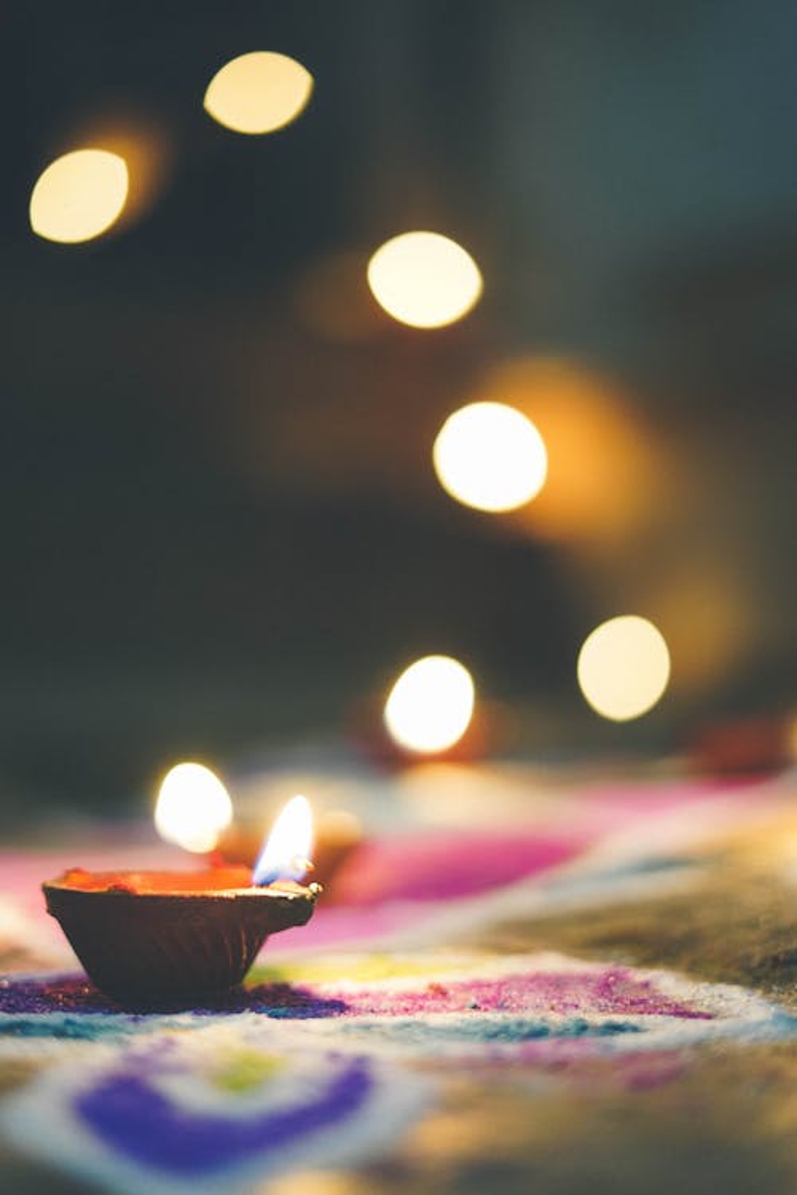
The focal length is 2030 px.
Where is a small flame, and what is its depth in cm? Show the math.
Pixel: (286, 845)
Opposite edges: (262, 886), (306, 800)
Size in the image = √((306 − 262)² + (886 − 800)²) = 97 px
Actual size ≈ 2.5 cm
Depth = focal length × actual size ÷ size in the image = 2030 × 2.5 ÷ 97 = 52.3 cm
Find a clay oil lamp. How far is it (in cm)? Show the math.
Pixel: (184, 921)
Opposite edges: (78, 956), (318, 886)
Size in the image = √((318 − 78)² + (956 − 886)²) = 250 px
Actual size ≈ 6.1 cm
Depth = focal length × actual size ÷ size in the image = 2030 × 6.1 ÷ 250 = 49.5 cm
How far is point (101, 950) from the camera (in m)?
0.492
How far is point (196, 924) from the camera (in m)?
0.487
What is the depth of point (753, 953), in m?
0.550
